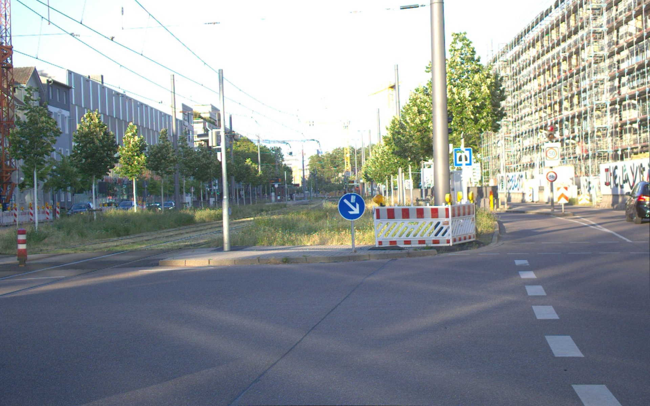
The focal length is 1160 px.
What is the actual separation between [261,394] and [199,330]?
4216mm

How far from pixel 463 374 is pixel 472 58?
79.3ft

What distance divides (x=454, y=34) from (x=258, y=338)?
1739 centimetres

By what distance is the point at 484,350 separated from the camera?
35.9ft

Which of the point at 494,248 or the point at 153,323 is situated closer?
the point at 153,323

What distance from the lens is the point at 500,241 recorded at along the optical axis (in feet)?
100

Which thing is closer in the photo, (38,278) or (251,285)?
(251,285)

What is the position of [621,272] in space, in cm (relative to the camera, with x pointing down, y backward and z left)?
(126, -1998, -513)

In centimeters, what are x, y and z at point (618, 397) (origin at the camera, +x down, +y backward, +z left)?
(143, -842, -214)

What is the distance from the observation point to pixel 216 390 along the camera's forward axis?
8.98 m

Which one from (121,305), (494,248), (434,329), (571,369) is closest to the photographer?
(571,369)

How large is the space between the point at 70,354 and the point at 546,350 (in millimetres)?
4496

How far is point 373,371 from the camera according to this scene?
9648 millimetres

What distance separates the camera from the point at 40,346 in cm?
1162

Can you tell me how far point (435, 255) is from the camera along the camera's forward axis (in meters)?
25.7

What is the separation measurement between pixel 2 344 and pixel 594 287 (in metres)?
9.27

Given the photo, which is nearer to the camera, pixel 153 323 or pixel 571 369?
pixel 571 369

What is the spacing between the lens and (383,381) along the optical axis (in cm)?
923

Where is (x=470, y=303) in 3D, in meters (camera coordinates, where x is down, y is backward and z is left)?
(1.37, -15.34, -1.96)

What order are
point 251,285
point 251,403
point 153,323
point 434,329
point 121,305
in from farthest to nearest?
point 251,285, point 121,305, point 153,323, point 434,329, point 251,403

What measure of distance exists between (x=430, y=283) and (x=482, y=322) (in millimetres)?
5160

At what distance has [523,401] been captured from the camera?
8.37 m

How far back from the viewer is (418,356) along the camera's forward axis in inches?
414
